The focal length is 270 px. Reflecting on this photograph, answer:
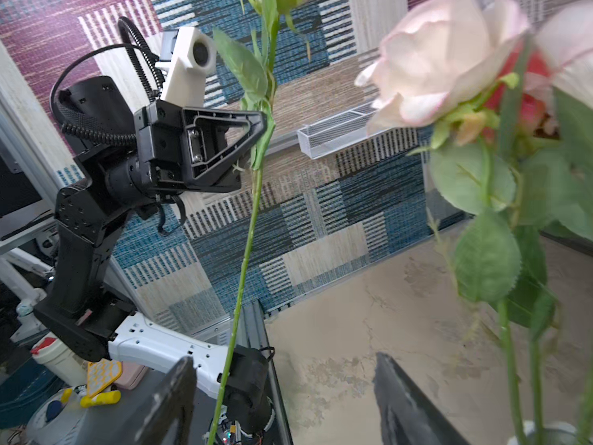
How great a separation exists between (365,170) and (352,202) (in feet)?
0.299

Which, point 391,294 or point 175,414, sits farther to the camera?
point 391,294

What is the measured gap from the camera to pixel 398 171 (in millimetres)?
777

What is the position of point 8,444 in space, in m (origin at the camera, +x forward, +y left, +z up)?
(0.710, 0.790, -0.568)

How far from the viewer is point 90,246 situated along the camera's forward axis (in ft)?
1.013

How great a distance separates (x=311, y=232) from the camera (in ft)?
2.537

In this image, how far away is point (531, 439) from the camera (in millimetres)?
205

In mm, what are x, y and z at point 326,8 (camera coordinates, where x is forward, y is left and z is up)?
(586, -63, 436)

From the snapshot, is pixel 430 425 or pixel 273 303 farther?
pixel 273 303

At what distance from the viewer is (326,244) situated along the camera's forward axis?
79.9 cm

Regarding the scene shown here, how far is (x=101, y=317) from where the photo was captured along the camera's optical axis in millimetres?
401

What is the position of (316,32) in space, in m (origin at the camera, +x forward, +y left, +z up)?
(0.597, -0.041, 0.394)

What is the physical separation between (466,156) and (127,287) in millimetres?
774

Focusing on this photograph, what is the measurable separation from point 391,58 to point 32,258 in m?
1.312

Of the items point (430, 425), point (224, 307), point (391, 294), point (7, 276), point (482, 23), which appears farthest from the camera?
point (7, 276)

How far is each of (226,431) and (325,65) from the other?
2.385ft

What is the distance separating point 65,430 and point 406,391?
0.863 meters

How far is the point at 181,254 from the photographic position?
69.4cm

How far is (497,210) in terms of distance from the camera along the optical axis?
15.9 cm

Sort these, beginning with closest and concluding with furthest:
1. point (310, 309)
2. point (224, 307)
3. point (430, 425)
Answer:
point (430, 425) → point (310, 309) → point (224, 307)

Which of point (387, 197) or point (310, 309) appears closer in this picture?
point (310, 309)

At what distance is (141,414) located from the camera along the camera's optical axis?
0.067 metres

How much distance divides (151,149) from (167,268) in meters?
0.553
